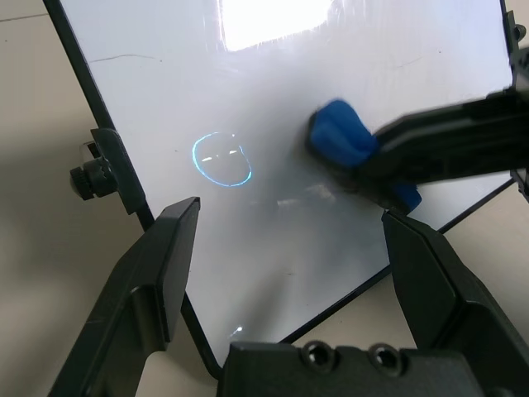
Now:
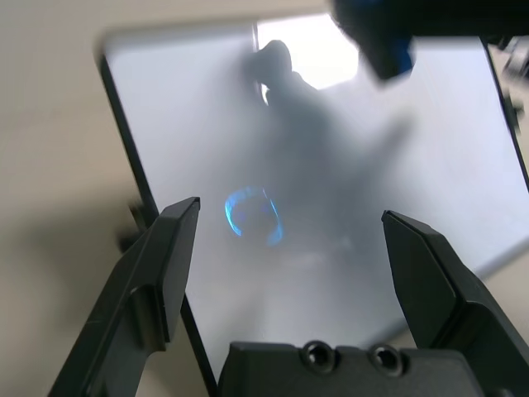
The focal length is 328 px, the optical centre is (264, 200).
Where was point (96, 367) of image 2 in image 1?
on the gripper
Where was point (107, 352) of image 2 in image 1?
on the gripper
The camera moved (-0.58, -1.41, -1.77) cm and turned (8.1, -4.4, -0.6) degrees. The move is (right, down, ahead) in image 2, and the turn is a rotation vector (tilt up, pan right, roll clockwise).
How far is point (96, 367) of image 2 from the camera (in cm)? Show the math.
Match in image 1: it moves with the camera, so can't triangulate
Depth ≈ 6.1 cm
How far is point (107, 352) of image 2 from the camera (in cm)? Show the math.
Match in image 1: it moves with the camera, so can't triangulate
Depth ≈ 6.5 cm
